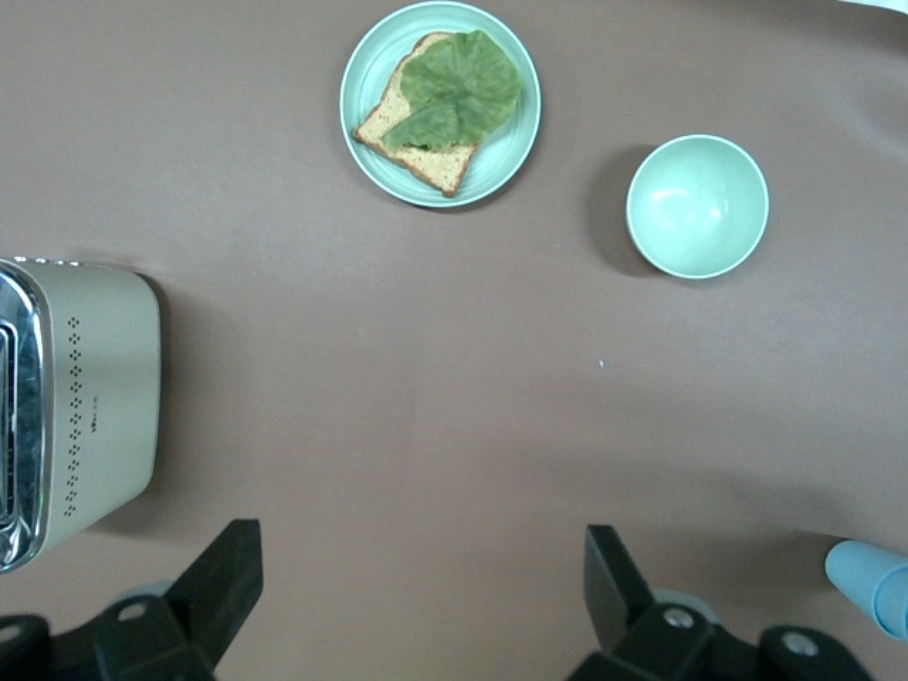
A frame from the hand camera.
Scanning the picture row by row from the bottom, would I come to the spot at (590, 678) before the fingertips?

yes

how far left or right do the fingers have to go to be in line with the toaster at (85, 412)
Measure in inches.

left 12.2 in

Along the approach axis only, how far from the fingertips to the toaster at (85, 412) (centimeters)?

30.0 cm

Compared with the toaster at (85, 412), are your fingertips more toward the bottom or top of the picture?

bottom

